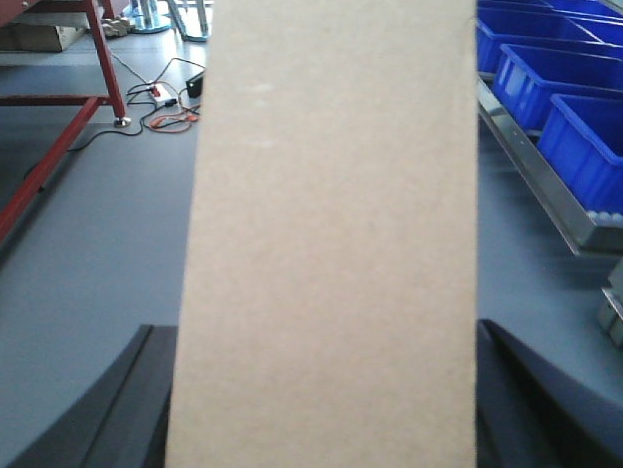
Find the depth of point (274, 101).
approx. 8.3 centimeters
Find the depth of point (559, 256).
approx. 161.2 centimeters
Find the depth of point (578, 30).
approx. 188.5 centimeters
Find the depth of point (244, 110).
approx. 8.2 centimeters
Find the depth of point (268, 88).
approx. 8.3 centimeters
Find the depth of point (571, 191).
approx. 129.9 centimeters
